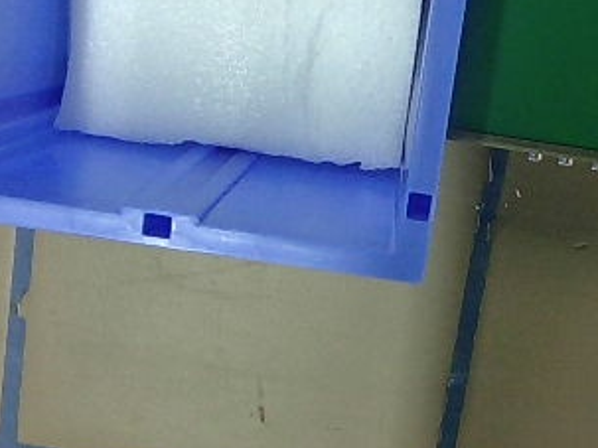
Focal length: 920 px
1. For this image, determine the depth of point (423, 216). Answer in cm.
33.3 centimeters.
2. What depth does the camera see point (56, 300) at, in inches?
20.1 inches.
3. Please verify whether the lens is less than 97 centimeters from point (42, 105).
Yes.
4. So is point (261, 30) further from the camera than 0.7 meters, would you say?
No.
